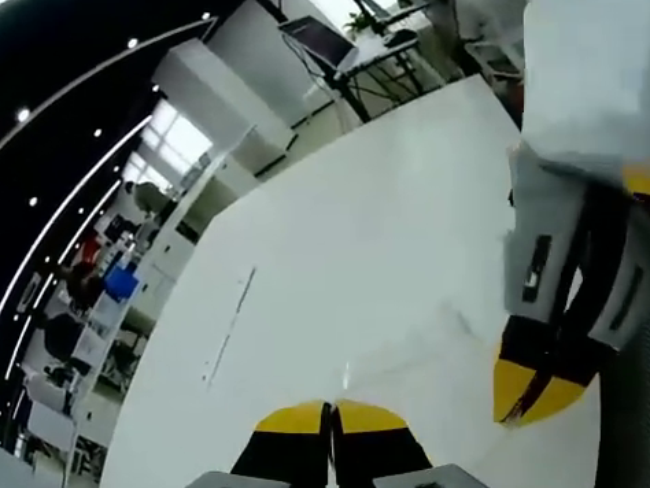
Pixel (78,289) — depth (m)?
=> 2.539 m.
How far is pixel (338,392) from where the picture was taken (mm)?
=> 301 mm.
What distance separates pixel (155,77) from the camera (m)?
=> 3.790 m.
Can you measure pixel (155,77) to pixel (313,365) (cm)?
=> 545.3 cm.
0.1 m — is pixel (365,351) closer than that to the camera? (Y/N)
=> N.
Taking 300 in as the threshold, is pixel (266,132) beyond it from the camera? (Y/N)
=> N.
